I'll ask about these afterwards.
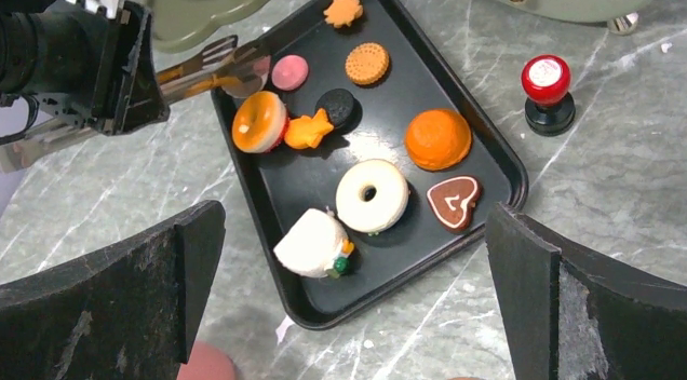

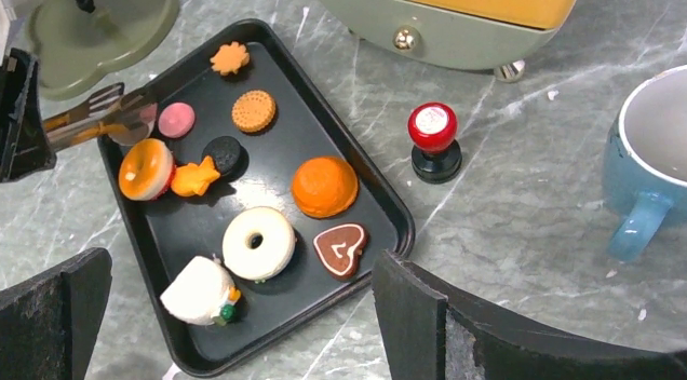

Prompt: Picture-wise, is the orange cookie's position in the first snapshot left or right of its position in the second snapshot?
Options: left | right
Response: right

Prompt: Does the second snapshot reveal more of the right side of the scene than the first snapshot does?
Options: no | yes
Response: yes

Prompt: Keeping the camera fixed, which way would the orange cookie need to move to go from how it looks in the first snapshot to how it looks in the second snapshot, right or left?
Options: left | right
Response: left

